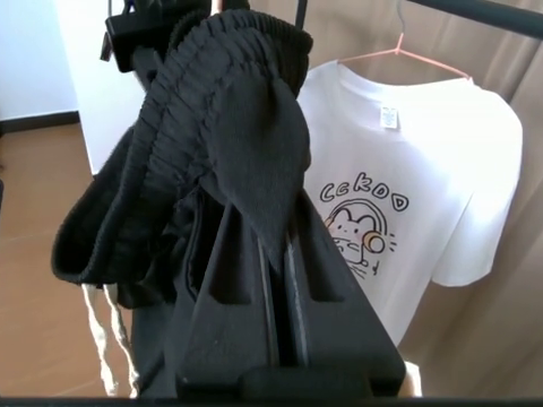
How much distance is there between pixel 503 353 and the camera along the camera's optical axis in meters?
0.988

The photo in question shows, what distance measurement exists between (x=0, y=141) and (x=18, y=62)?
0.501m

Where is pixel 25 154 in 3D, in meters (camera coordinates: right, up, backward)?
(-1.478, 0.297, -2.049)

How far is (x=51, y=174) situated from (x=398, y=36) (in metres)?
1.870

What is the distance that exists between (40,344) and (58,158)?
1242 mm

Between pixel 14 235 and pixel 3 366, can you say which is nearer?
pixel 3 366

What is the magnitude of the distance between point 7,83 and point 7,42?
0.250 meters

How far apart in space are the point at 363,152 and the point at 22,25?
7.402ft

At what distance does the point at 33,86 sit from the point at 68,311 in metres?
1.614

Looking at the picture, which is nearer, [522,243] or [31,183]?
[522,243]

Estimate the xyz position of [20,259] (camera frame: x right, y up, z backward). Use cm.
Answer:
(-107.3, -24.1, -146.0)

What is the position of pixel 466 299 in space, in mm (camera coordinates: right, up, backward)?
(535, -263, -1043)

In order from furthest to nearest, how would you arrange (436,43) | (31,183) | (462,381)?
(31,183)
(462,381)
(436,43)

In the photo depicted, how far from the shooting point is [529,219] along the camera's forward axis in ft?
2.714

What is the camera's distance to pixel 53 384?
1.096m

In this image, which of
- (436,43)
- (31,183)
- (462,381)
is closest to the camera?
(436,43)

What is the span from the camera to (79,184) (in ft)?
6.183

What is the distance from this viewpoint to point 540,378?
3.039 ft

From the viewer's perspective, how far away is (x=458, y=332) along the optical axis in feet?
3.611

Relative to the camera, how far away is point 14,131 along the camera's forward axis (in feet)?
7.290

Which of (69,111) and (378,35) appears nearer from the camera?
(378,35)

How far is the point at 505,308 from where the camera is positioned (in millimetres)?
948

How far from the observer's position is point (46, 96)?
2.229m
